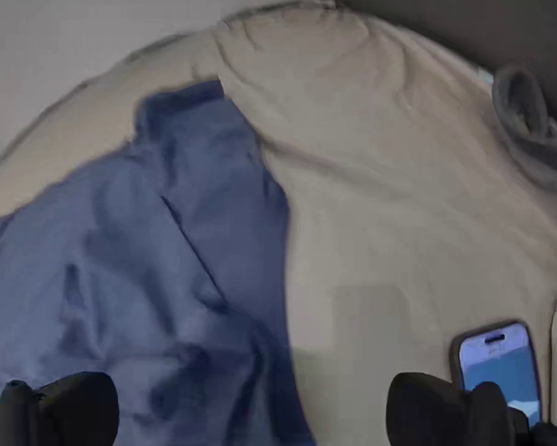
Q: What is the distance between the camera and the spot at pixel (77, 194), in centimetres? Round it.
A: Approximately 33cm.
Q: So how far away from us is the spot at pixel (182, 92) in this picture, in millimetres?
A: Its depth is about 374mm.
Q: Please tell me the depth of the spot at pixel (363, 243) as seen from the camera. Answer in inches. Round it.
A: Around 8in.
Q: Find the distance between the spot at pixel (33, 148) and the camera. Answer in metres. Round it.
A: 0.63m or so.
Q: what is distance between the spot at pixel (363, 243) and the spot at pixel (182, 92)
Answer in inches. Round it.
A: Around 14in, point to point.
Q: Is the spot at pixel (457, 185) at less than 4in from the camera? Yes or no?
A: No.
